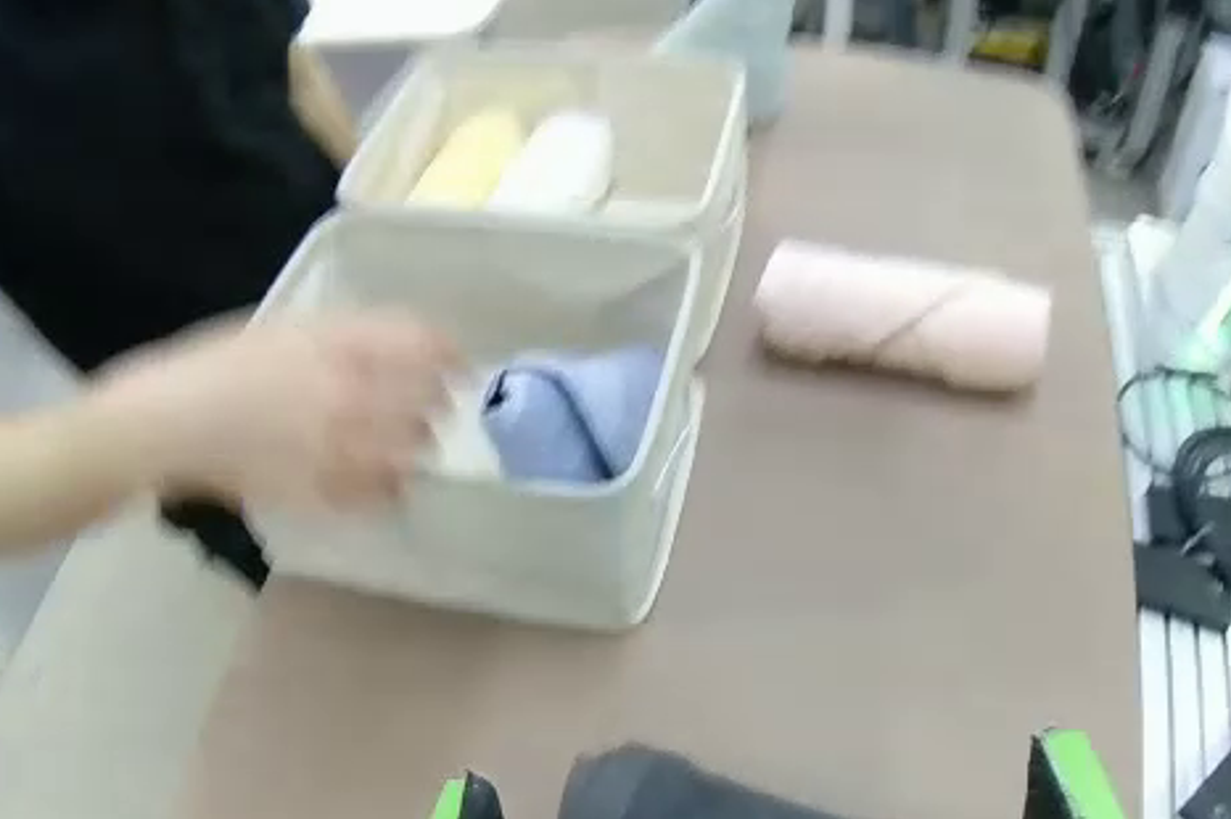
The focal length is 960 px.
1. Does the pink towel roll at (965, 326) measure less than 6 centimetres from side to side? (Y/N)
N
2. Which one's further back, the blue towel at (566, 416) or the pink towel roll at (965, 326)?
The pink towel roll
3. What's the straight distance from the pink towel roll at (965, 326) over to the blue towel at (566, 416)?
~12.8 inches
